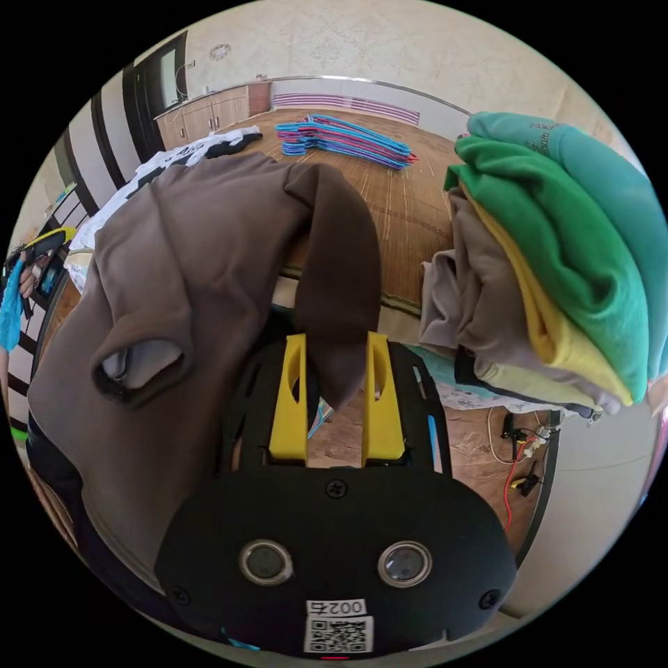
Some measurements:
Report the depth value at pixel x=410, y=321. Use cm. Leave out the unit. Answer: 22.0
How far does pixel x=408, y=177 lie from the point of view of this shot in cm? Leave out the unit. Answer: 38.7
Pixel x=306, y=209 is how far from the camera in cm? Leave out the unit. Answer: 21.7
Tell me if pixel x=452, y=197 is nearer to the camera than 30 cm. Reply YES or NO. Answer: YES.
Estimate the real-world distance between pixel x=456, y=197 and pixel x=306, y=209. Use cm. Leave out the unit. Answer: 18.5
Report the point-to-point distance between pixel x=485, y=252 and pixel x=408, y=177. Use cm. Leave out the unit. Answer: 47.5
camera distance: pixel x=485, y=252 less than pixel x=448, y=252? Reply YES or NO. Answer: YES.
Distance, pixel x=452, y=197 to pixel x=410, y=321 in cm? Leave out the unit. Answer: 16.2
